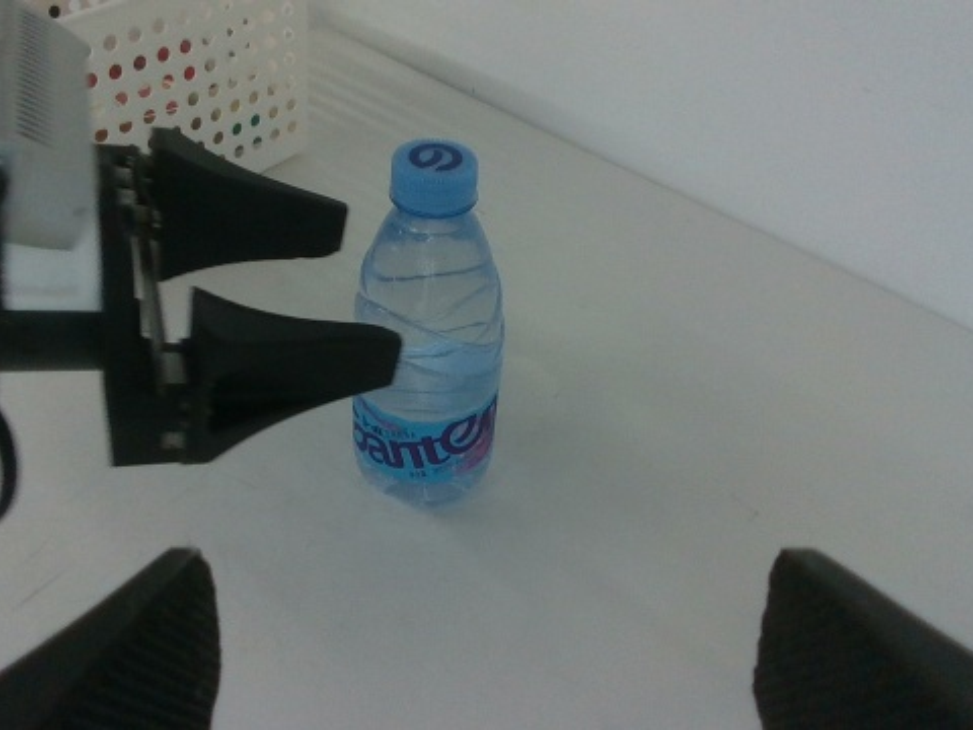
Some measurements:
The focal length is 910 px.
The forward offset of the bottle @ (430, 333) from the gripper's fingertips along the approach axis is 22.5 cm.
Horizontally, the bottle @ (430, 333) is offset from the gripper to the left.
